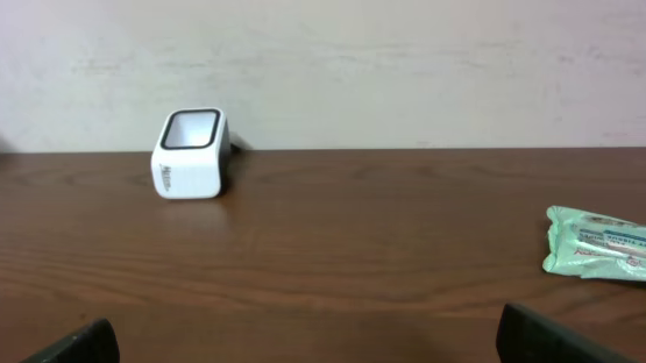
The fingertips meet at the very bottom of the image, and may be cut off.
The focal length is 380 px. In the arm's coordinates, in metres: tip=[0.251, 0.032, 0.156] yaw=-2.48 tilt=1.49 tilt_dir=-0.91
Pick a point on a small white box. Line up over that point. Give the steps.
Small white box: pixel (191, 152)
Where the gripper would land: below the image
Offset right in the image ≈ -0.138 m
Offset up in the image ≈ 0.370 m
Image right, in the arm's axes = (cos(yaw), sin(yaw)) = (cos(-2.48), sin(-2.48)) = (-0.789, -0.614)
Image up, in the arm's axes = (-sin(yaw), cos(yaw)) = (0.614, -0.789)
Move = offset right * image right + offset up * image up = -0.138 * (-0.789, -0.614) + 0.370 * (0.614, -0.789) = (0.336, -0.207) m
Goal = tip + move = (0.251, 0.032) + (0.336, -0.207) = (0.587, -0.175) m
Length of the move = sqrt(0.336^2 + (-0.207)^2) = 0.395 m
Lined up to begin with (within 0.02 m)? 0.395 >= 0.02, so no
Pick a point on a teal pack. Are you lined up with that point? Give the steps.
Teal pack: pixel (608, 248)
Where the gripper would land: below the image
Offset right in the image ≈ 0.259 m
Offset up in the image ≈ 0.199 m
Image right, in the arm's axes = (cos(yaw), sin(yaw)) = (cos(-2.48), sin(-2.48)) = (-0.789, -0.614)
Image up, in the arm's axes = (-sin(yaw), cos(yaw)) = (0.614, -0.789)
Move = offset right * image right + offset up * image up = 0.259 * (-0.789, -0.614) + 0.199 * (0.614, -0.789) = (-0.082, -0.316) m
Goal = tip + move = (0.251, 0.032) + (-0.082, -0.316) = (0.169, -0.284) m
Length of the move = sqrt((-0.082)^2 + (-0.316)^2) = 0.326 m
Lined up (within 0.02 m)? 0.326 >= 0.02, so no
